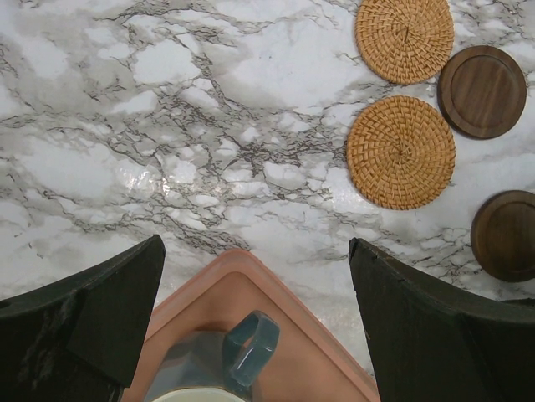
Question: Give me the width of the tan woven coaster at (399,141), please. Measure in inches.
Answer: 4.2 inches

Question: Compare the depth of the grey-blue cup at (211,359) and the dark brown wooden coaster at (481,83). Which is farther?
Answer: the dark brown wooden coaster

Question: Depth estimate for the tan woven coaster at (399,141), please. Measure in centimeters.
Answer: 30.7 centimeters

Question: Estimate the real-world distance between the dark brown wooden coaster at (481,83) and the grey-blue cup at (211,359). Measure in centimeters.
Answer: 34.1 centimeters

